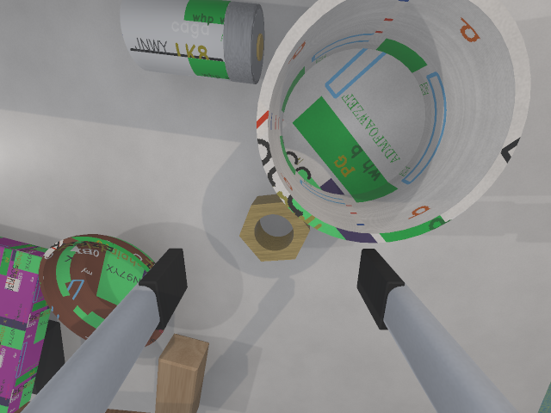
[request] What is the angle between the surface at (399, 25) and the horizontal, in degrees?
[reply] approx. 89 deg
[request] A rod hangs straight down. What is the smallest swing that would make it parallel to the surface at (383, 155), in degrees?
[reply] approx. 90 deg
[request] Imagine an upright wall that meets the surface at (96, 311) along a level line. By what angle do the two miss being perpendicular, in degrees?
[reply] approx. 41 deg
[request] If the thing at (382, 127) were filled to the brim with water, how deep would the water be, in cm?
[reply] approx. 5.5 cm
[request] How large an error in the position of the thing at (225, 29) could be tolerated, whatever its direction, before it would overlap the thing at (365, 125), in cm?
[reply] approx. 1.4 cm
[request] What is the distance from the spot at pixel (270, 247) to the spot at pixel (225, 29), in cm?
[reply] approx. 11.6 cm
